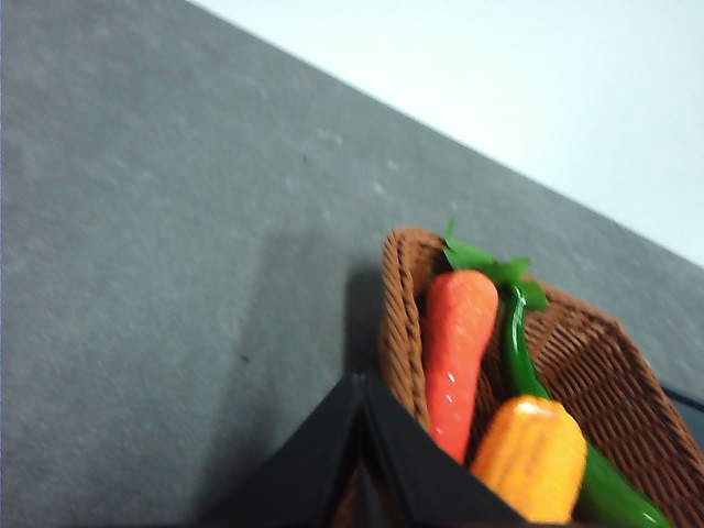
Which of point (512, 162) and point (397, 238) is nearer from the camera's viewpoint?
point (397, 238)

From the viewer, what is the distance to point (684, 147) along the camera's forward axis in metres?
0.767

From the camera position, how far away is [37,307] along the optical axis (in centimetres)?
23.2

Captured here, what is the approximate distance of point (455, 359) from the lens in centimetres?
26.6

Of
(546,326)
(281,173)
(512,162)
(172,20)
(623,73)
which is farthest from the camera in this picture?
(512,162)

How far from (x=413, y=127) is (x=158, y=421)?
0.585 meters

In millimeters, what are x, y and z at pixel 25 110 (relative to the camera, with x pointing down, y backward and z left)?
(-102, -333, 226)

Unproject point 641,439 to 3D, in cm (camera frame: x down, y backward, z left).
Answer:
(10.7, -30.4, -16.7)

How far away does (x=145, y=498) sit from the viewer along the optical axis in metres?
0.194

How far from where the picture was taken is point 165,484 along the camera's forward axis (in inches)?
7.92

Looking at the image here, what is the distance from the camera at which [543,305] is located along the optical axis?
0.343 metres

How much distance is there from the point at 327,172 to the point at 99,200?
0.219 metres

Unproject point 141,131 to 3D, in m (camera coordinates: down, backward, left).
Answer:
(-0.099, -0.379, 0.169)

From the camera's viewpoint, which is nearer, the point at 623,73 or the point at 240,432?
the point at 240,432

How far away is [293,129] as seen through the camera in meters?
0.512

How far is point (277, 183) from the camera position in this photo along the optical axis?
16.44 inches

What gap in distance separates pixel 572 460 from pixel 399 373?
0.097m

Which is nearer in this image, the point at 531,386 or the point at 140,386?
the point at 140,386

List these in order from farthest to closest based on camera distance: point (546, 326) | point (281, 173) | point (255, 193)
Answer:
point (281, 173) → point (255, 193) → point (546, 326)

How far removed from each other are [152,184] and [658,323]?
0.563 m

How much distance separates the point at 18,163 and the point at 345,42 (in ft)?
1.633

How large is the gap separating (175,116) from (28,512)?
0.327 metres

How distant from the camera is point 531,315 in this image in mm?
352
